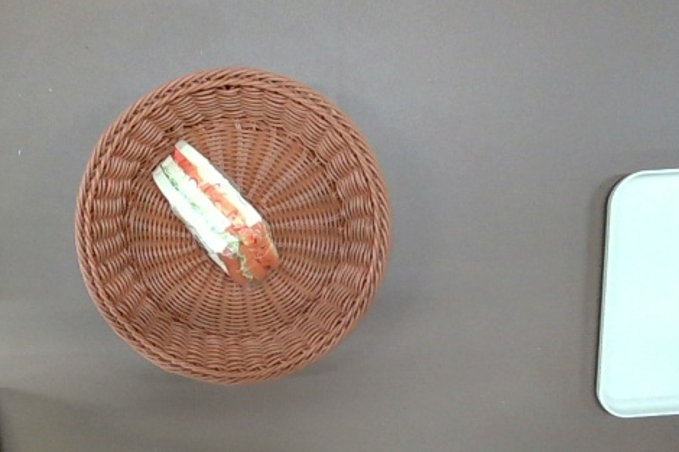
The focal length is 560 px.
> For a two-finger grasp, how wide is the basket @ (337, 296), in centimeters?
The basket @ (337, 296) has a width of 29 cm.
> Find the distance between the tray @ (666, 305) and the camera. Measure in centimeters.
The camera is separated from the tray @ (666, 305) by 59 cm.
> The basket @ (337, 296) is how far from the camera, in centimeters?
The camera is separated from the basket @ (337, 296) by 56 cm.
